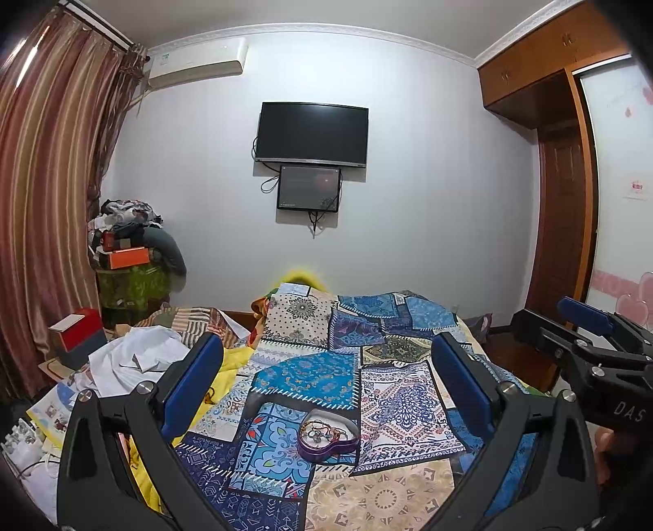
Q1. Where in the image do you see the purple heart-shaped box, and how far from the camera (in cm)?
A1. (329, 435), 33.3 centimeters

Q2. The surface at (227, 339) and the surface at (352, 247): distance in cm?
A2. The distance is about 102.2 centimeters.

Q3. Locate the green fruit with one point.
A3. I can't spot any green fruit.

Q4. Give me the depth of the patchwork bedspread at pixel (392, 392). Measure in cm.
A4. Looks like 46.5 centimeters.

